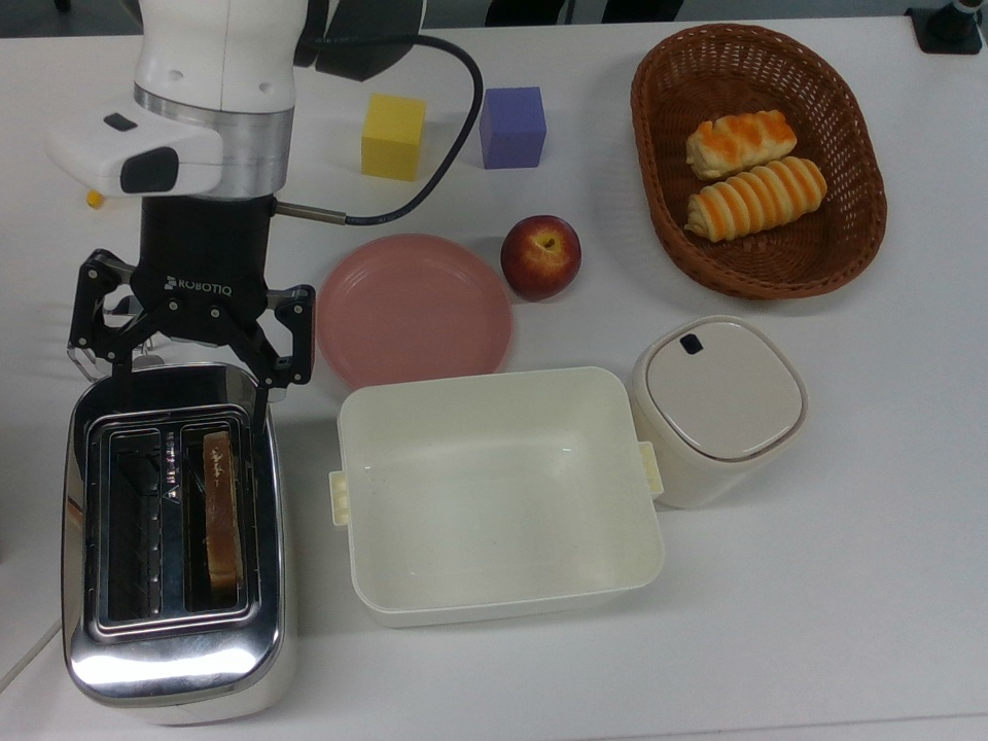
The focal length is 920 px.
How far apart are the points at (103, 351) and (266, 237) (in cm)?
12.9
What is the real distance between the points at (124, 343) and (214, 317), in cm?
6.5
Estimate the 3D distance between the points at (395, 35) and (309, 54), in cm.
5.5
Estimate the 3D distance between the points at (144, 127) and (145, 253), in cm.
8.8
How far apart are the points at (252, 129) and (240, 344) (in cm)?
13.8
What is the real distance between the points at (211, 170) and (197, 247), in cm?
5.0
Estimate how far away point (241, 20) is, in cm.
45.6
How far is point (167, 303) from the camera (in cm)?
55.1
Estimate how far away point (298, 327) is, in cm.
56.4
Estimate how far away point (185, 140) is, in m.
0.47
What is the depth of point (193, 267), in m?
0.52
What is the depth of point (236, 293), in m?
0.56
